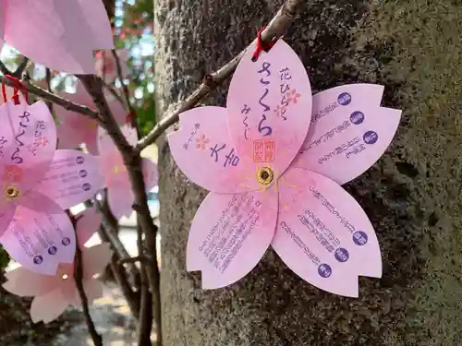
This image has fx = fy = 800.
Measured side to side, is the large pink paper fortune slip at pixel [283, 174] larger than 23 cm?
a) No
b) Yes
a)
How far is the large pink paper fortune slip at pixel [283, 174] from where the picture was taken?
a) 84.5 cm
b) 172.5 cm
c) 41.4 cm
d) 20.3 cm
c)
